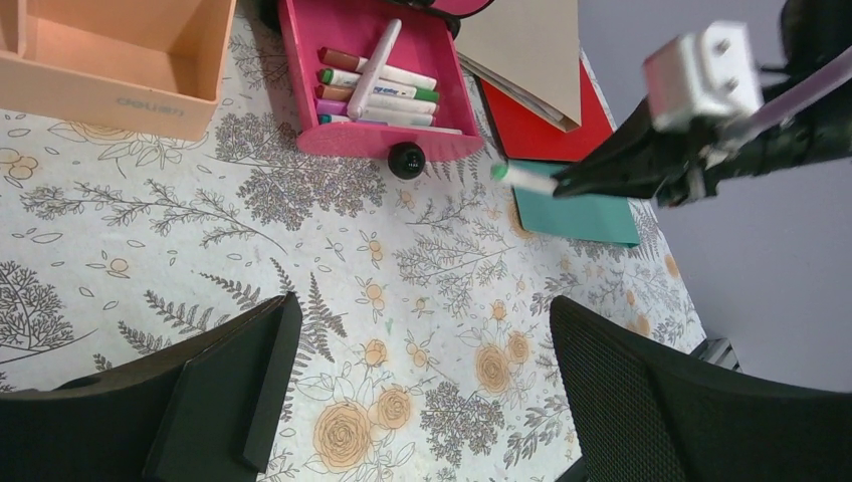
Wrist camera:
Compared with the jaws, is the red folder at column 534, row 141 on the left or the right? The answer is right.
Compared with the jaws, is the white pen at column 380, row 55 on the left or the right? The answer is left.
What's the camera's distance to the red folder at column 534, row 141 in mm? The camera is 509 mm from the red folder at column 534, row 141.
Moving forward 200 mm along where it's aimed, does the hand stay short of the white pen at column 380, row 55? yes
